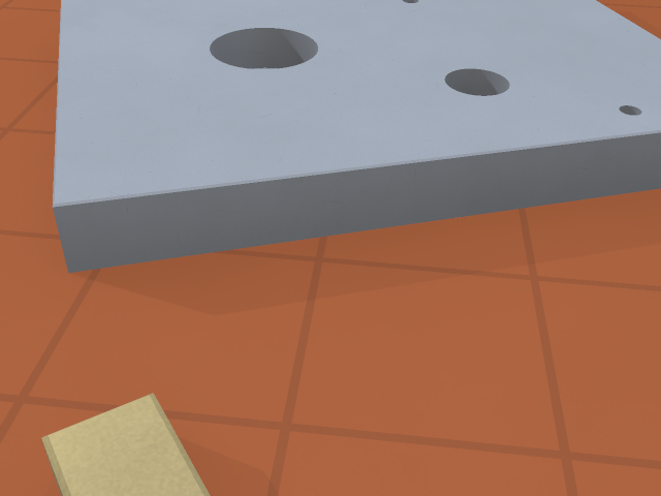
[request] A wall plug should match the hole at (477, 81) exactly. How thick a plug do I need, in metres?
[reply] approximately 0.02 metres
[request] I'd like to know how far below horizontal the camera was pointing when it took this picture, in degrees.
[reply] approximately 37°
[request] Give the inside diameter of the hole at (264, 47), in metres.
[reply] approximately 0.03 metres
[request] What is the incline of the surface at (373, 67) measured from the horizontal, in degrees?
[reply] approximately 0°
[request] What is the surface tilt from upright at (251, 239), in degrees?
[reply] approximately 0°
